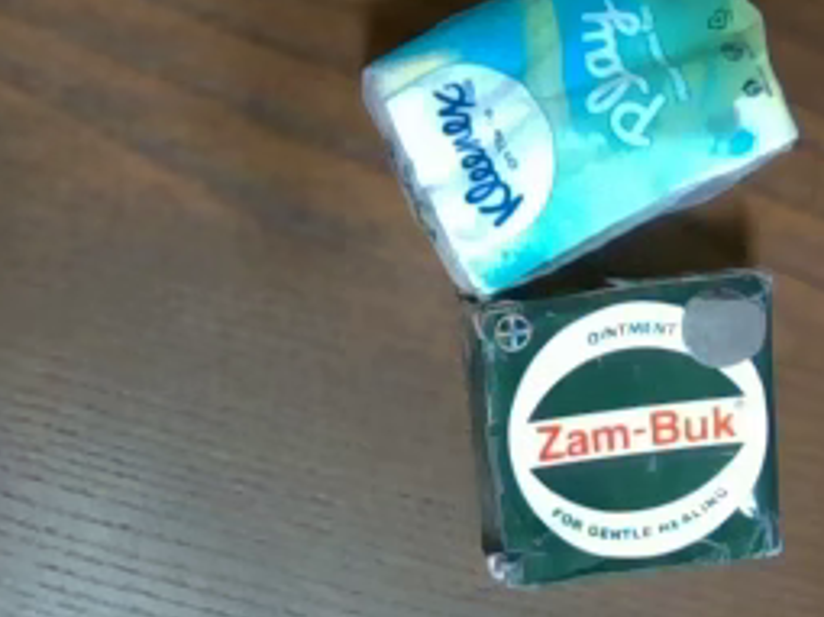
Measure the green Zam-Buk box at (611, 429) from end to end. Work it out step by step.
Physical size ≈ 6.3 cm
Edges: (479, 442), (775, 414)
Apparent size = sqrt((775 - 479)^2 + (442 - 414)^2) = 297 px
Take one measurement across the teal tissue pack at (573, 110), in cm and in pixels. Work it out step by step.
Physical size ≈ 7.6 cm
Edges: (409, 190), (761, 20)
Apparent size = sqrt((761 - 409)^2 + (190 - 20)^2) = 391 px
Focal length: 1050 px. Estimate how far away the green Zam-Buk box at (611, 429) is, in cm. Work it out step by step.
Depth = focal length * physical size / apparent size = 1050 * 6.3 / 297 = 22.3 cm
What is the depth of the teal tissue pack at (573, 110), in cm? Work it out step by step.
Depth = focal length * physical size / apparent size = 1050 * 7.6 / 391 = 20.4 cm
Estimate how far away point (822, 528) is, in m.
0.255
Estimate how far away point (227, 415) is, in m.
0.244
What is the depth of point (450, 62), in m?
0.203
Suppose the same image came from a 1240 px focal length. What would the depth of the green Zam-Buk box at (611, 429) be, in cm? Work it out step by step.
Depth = focal length * physical size / apparent size = 1240 * 6.3 / 297 = 26.3 cm
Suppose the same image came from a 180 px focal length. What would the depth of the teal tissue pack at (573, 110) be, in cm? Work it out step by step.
Depth = focal length * physical size / apparent size = 180 * 7.6 / 391 = 3.5 cm
